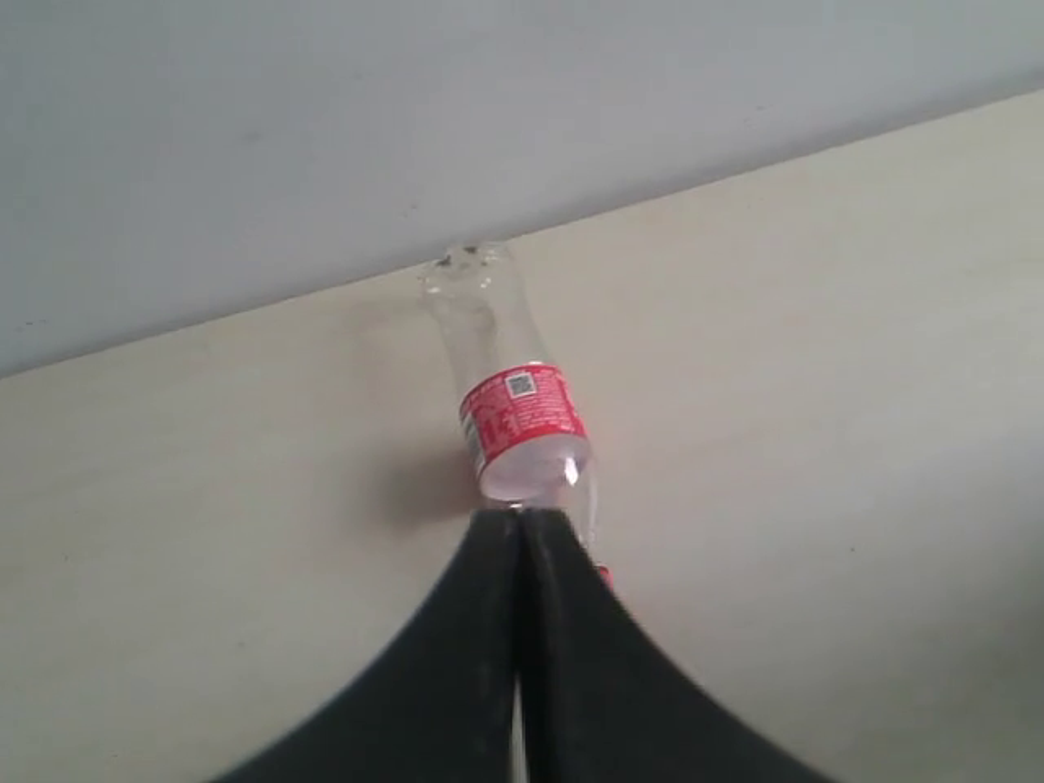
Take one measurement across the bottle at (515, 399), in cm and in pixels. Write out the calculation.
Real size ~ 5.9 cm
Opposite edges: (460, 416), (566, 384)
Apparent size = sqrt((566 - 460)**2 + (416 - 384)**2) = 111 px
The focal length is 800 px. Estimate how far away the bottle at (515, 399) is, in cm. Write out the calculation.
Distance from the camera = focal length * real size / apparent size = 800 * 5.9 / 111 = 42.5 cm
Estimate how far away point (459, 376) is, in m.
0.50
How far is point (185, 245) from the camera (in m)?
0.50
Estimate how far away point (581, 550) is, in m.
0.10
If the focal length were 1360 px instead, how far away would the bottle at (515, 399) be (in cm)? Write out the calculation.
Distance from the camera = focal length * real size / apparent size = 1360 * 5.9 / 111 = 72.3 cm
